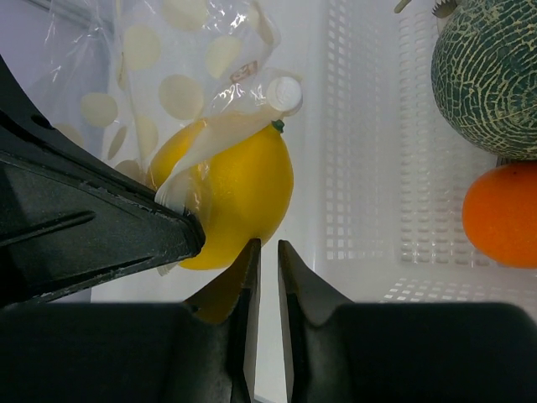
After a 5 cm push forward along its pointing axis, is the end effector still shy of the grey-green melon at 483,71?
yes
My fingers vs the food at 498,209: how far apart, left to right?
right by 15.2 cm
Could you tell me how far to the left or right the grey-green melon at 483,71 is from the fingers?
right by 11.8 cm
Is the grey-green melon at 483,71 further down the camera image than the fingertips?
no
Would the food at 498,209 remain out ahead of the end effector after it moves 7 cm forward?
no
